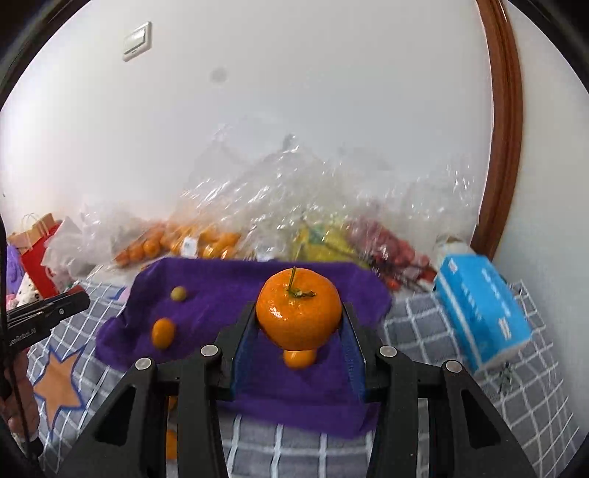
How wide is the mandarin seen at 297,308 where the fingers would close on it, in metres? Roughly 0.041m.
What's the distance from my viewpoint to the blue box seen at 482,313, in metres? Roughly 0.184m.
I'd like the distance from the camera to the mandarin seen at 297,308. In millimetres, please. Roughly 100mm.
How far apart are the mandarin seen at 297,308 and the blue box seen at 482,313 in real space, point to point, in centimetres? Roughly 22.7cm.
